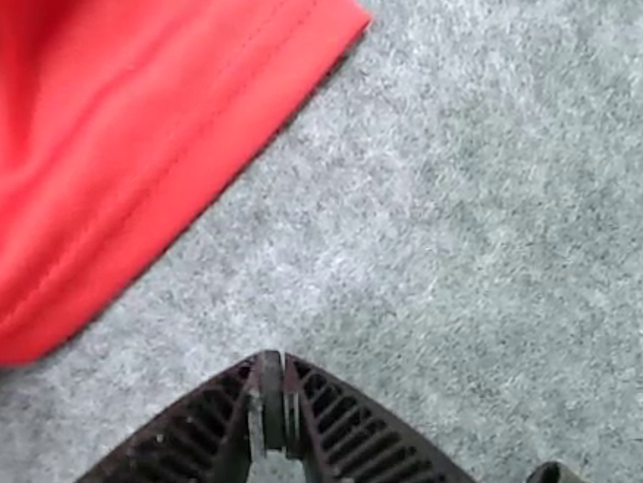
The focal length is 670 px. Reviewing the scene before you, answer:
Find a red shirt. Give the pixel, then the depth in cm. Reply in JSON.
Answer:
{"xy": [49, 107], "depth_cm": 14.5}

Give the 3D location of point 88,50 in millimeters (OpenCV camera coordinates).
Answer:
(-52, -42, 149)

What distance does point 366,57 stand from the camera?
165 millimetres

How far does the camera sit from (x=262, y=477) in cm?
15.3

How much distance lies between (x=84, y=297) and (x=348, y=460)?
0.073m

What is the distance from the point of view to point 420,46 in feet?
0.552

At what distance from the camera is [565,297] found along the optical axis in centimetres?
17.4

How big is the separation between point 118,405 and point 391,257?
0.238ft

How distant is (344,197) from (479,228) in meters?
0.036

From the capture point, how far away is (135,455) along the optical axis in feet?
0.314

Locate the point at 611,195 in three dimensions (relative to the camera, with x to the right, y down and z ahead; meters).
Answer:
(0.076, -0.012, 0.178)

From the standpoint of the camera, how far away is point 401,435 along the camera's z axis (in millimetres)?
101

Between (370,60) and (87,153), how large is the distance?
0.071 meters

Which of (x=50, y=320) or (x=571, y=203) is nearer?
(x=50, y=320)

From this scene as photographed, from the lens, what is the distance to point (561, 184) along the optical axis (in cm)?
17.5

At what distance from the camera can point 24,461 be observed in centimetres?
14.4

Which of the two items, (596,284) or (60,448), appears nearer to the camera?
(60,448)
